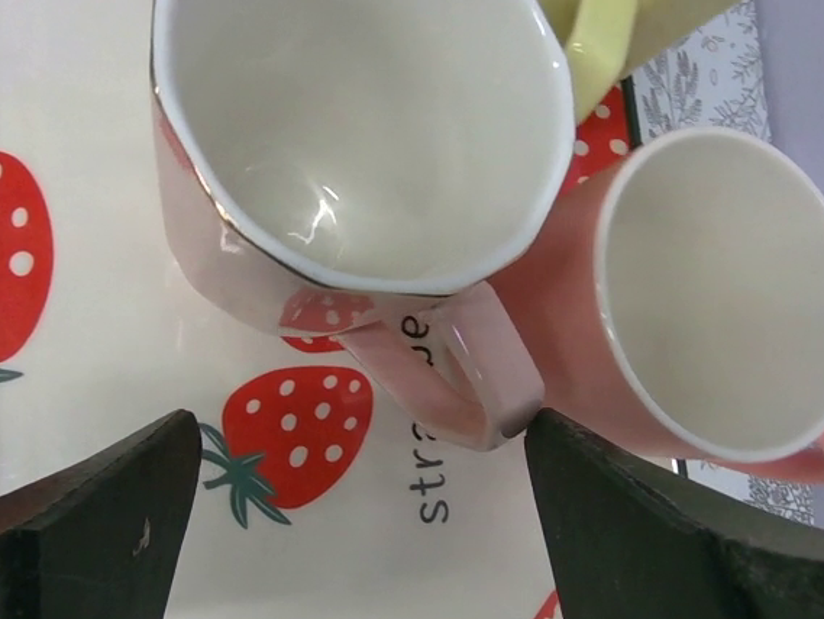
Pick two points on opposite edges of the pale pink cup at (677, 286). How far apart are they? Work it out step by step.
Physical size ≈ 7.7 cm
Edge pixels: (675, 457), (679, 131)
Size in pixels = √((679 - 675)² + (457 - 131)²) = 326 px
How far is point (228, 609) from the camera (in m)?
0.201
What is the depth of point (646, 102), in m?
0.287
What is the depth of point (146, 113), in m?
0.213
